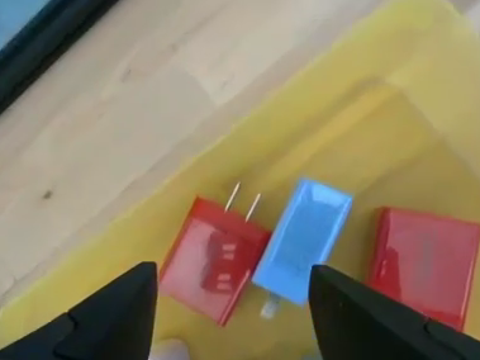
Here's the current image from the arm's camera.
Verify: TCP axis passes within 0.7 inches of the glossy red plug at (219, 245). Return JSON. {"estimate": false}
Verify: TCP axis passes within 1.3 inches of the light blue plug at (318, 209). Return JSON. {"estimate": false}
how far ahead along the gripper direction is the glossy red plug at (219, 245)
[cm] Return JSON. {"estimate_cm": 9.9}
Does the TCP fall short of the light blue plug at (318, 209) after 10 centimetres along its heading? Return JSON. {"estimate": false}
